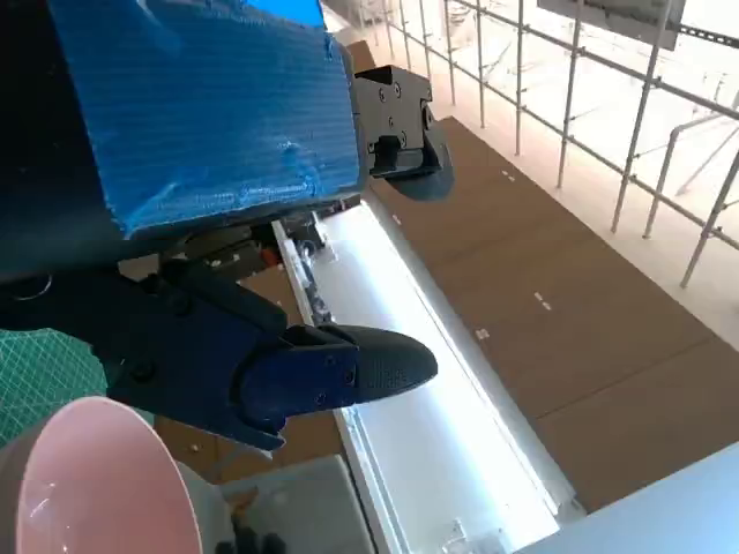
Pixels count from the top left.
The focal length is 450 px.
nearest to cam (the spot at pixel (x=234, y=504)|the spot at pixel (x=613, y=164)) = The spot at pixel (x=234, y=504).
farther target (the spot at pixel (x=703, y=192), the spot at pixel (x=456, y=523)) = The spot at pixel (x=703, y=192).
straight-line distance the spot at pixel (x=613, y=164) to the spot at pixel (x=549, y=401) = 1.76 meters.
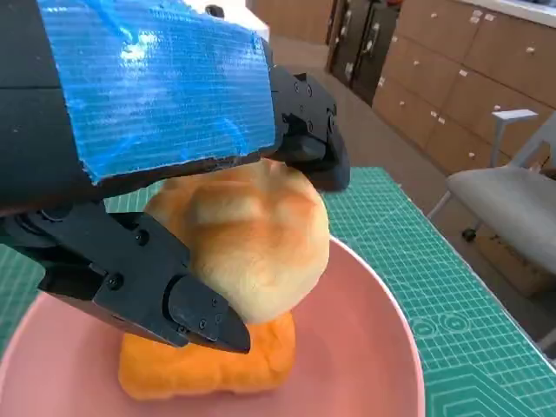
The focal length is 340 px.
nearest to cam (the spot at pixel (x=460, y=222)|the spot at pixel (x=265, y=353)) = The spot at pixel (x=265, y=353).
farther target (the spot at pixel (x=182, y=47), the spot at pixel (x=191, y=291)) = The spot at pixel (x=191, y=291).
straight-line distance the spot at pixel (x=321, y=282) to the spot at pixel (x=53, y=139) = 0.21 meters.
